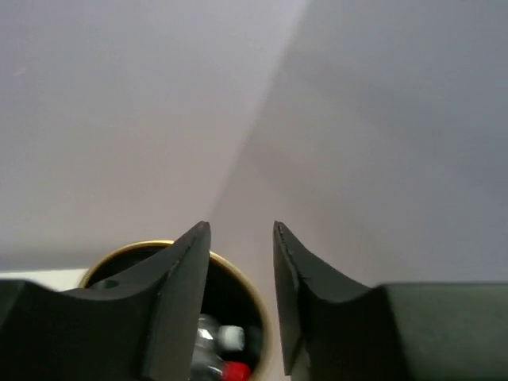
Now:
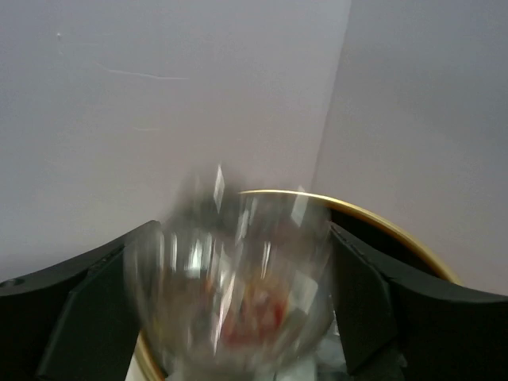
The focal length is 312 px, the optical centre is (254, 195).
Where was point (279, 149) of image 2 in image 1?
[191, 190]
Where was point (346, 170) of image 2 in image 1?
[238, 219]
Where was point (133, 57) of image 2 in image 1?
[87, 99]
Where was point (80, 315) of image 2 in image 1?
on the gripper
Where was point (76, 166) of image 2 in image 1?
[4, 172]
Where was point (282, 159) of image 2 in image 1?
[191, 198]
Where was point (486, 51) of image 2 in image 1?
[329, 178]
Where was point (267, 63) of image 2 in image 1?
[196, 127]
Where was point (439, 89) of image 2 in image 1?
[304, 189]
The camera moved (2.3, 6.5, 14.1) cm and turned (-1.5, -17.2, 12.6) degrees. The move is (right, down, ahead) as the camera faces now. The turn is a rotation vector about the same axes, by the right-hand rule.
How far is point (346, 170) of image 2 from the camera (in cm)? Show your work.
Match in image 1: (238, 219)
Lens distortion: small
Corrected for the turn = (238, 219) rotated by (1.5, 17.2, -12.6) degrees = (337, 204)
Parallax in y = 204 - 170 = 34 px
Pixels from centre = 204 - 195 = 9 px
Depth = (focal length · move down - pixels from centre · move ahead) / parallax = (312 · 6.5 - 9 · 14.1) / 34 = (2028 - 126.9) / 34 = 1901.1 / 34 = 55.9 cm
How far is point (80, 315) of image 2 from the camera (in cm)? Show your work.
Match in image 1: it moves with the camera, so can't triangulate
Estimated depth ≈ 8.3 cm
